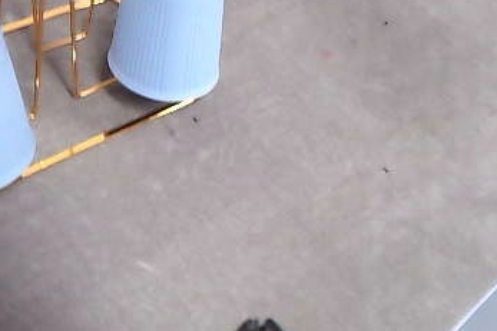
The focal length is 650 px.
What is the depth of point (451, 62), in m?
0.648
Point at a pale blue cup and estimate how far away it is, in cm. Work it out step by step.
Position in the image: (163, 55)
Endpoints: (122, 0), (222, 8)
Apparent size = sqrt((222 - 122)^2 + (8 - 0)^2) = 100 px
Physical size: about 6.7 cm
Distance = focal length * physical size / apparent size = 650 * 6.7 / 100 = 43.5 cm
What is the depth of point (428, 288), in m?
0.498
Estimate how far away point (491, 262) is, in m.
0.526
